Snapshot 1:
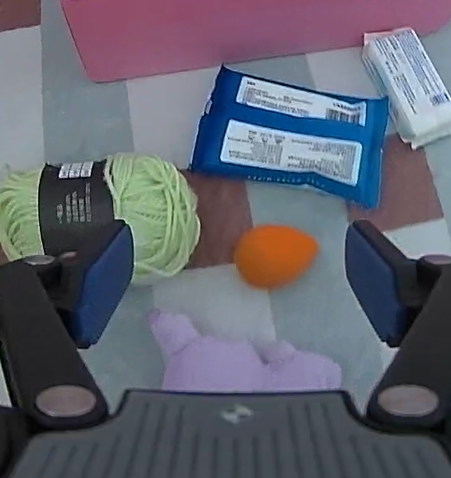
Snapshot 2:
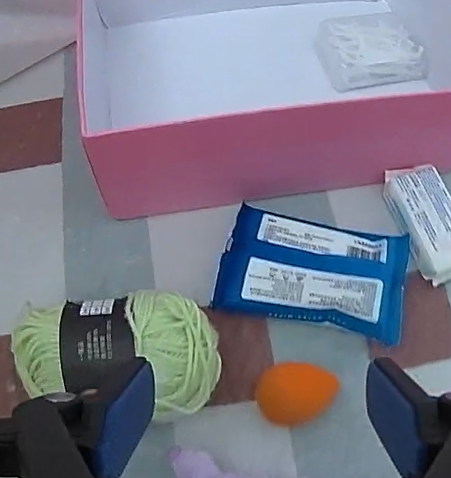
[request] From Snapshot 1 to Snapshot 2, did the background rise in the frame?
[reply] no
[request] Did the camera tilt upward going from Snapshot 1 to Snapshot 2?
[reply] yes
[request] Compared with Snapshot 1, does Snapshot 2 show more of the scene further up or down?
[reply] up
